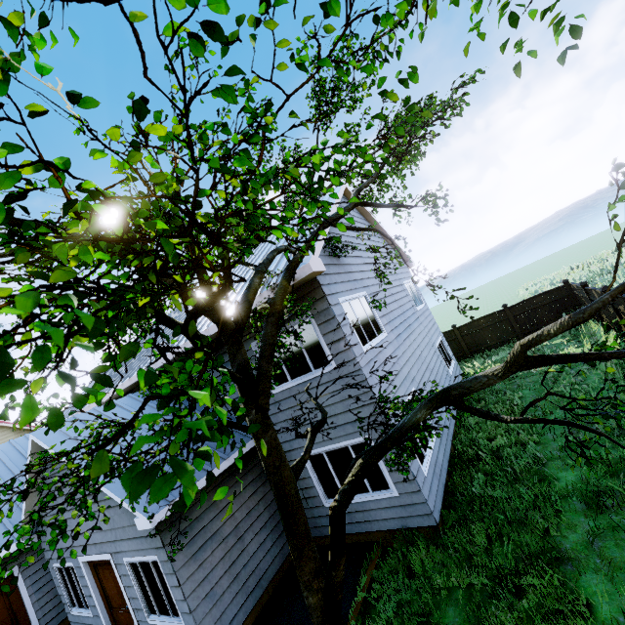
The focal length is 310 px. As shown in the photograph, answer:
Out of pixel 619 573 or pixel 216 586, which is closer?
pixel 619 573

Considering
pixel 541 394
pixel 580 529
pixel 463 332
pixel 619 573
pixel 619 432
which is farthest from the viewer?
pixel 463 332

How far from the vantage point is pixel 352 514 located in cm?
732

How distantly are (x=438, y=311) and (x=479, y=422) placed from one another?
52.1 m

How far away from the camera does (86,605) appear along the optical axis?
26.2 feet

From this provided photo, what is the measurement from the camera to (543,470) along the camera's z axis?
6.79 metres

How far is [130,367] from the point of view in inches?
447

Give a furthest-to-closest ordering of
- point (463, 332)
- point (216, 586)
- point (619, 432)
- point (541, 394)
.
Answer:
point (463, 332), point (541, 394), point (619, 432), point (216, 586)

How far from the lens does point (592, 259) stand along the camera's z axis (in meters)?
29.5

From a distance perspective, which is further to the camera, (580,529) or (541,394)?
(541,394)

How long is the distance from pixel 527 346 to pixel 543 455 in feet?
23.9

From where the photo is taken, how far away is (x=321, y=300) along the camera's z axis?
6895 mm

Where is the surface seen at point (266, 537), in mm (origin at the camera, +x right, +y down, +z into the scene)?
(-1113, 5400, 7496)

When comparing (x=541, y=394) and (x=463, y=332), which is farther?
(x=463, y=332)

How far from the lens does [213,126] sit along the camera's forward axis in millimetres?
1432

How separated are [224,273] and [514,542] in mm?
6817

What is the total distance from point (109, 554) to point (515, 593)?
308 inches

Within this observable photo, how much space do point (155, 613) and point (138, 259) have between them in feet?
27.7

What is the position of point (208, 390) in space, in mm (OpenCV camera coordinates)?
(-386, 288, 1160)

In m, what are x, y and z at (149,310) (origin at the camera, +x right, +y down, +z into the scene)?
(-0.91, -0.01, 1.75)

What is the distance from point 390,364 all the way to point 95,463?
7.85 metres

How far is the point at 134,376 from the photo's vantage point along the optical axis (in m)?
9.60

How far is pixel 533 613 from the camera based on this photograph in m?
4.30
